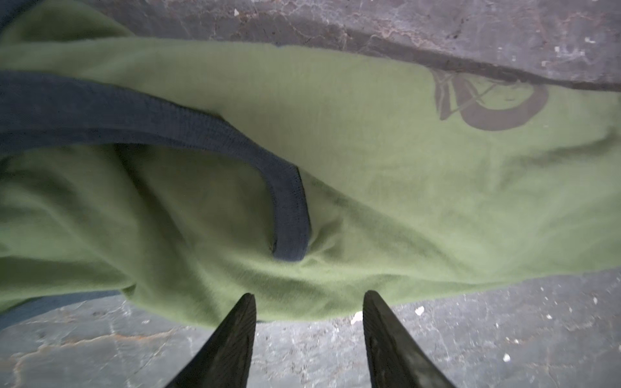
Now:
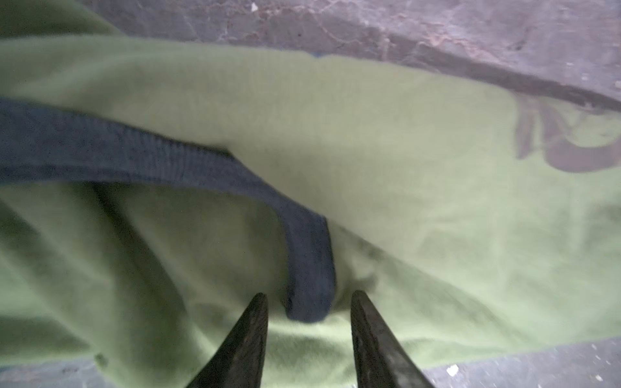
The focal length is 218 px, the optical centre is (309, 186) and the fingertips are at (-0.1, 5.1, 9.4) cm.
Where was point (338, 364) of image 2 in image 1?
[319, 300]
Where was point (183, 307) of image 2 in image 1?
[190, 250]
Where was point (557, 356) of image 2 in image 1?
[509, 297]
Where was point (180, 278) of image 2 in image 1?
[186, 227]
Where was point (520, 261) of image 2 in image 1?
[450, 199]
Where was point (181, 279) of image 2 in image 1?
[187, 227]
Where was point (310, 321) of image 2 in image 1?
[292, 261]
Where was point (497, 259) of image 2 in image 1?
[431, 197]
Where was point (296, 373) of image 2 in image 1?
[283, 304]
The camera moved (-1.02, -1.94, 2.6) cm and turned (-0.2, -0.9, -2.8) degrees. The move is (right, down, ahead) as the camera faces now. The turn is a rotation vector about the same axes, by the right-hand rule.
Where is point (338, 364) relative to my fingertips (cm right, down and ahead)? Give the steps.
Match in image 1: (319, 300)
Lens distortion: small
Without the rotation = (319, 300) rotated by (0.2, 0.9, 2.8) degrees = (317, 300)
Parallax in y = 300 - 364 = -64 px
Pixels from centre = 300 - 186 = 114 px
Depth = (focal length · move down - pixels from centre · move ahead) / parallax = (218 · (-1.94) - 114 · 2.6) / (-64) = (-422.92 - 296.4) / (-64) = -719.32 / (-64) = 11.2 cm
Right of the camera ≈ 1.5 cm
Down from the camera ≈ 8.6 cm
Offset = (right, down, depth) - fingertips = (1.5, 8.6, 11.2) - (-0.1, 5.1, 9.4) = (1.6, 3.5, 1.8) cm
Between the fingers? no
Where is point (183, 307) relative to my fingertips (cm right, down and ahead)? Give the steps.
Match in image 1: (190, 250)
Lens distortion: small
Without the rotation = (190, 250) rotated by (0.2, 0.9, 2.8) degrees = (192, 243)
Parallax in y = 243 - 307 = -64 px
Pixels from centre = 243 - 186 = 57 px
Depth = (focal length · move down - pixels from centre · move ahead) / parallax = (218 · (-1.94) - 57 · 2.6) / (-64) = (-422.92 - 148.2) / (-64) = -571.12 / (-64) = 8.9 cm
Right of the camera ≈ -5.2 cm
Down from the camera ≈ 4.6 cm
Offset = (right, down, depth) - fingertips = (-5.2, 4.6, 8.9) - (-0.1, 5.1, 9.4) = (-5.1, -0.5, -0.5) cm
Between the fingers? no
